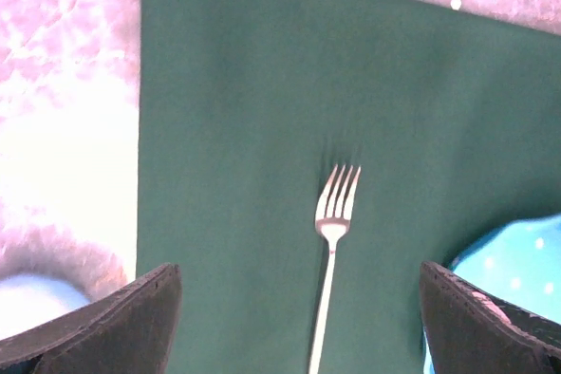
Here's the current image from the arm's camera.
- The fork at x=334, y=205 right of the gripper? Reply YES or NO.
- YES
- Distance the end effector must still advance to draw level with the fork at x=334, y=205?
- 12.0 cm
